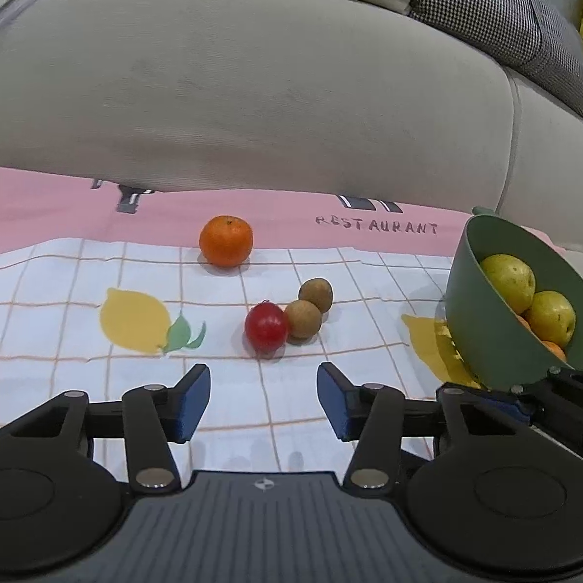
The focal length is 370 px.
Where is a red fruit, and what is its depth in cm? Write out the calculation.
Position in the image: (266, 327)
Opposite edges: (251, 309), (281, 347)
Apparent size = √((281 − 251)² + (347 − 309)²) = 48 px
Actual size ≈ 3.2 cm
Depth = focal length × actual size / apparent size = 370 × 3.2 / 48 = 24.7 cm
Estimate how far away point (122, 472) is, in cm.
16.5
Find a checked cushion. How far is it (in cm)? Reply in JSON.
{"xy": [496, 21], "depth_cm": 38.7}
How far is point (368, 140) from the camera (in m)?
0.425
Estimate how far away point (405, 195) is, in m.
0.467
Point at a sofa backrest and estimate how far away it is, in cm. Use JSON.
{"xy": [212, 94], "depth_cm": 37.1}
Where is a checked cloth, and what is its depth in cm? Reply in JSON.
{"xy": [16, 349], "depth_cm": 20.5}
